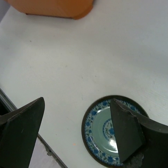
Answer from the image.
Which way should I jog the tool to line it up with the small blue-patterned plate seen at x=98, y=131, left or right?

It's right for the small blue-patterned plate seen at x=98, y=131.

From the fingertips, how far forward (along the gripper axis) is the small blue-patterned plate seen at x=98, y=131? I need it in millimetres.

About 37 millimeters, forward only.

